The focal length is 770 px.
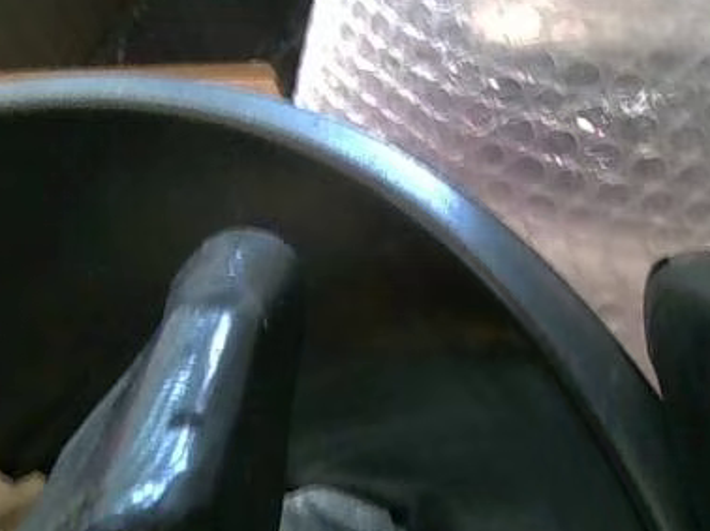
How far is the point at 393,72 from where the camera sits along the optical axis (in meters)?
0.175

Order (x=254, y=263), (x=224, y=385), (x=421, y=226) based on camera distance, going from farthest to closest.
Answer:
1. (x=421, y=226)
2. (x=254, y=263)
3. (x=224, y=385)

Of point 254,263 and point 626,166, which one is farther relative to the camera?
point 626,166

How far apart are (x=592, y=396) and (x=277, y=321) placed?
0.148 ft

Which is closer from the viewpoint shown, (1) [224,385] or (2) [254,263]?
(1) [224,385]

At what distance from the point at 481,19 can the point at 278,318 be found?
98mm

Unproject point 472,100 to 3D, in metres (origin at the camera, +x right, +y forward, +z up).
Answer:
(0.026, 0.167, 0.037)

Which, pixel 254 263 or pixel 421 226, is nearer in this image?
pixel 254 263

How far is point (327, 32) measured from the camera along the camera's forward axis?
20.2cm

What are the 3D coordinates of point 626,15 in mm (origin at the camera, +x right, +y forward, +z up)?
(53, 144, 49)

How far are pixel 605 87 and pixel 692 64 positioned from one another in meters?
0.017

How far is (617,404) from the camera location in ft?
0.327

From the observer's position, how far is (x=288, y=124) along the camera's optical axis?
5.59 inches

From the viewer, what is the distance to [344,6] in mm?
189

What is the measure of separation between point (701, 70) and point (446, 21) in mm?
52

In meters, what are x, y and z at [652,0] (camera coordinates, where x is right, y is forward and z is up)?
(0.057, 0.140, 0.050)

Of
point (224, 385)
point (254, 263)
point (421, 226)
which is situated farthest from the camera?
point (421, 226)

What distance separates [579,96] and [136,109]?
93 mm

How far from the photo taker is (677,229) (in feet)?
0.545

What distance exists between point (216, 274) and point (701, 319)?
0.054 metres

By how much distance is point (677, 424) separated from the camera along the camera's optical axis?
0.096 metres

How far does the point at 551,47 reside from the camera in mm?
154

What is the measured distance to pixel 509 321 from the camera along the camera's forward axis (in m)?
0.126
